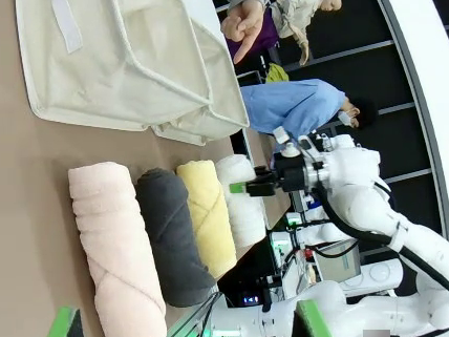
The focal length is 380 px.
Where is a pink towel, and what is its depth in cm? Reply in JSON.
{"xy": [114, 238], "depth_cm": 40.1}
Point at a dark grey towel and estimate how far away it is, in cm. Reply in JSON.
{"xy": [187, 282], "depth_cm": 54.0}
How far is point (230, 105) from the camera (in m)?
0.89
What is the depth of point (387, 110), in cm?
367.9
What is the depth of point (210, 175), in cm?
71.1
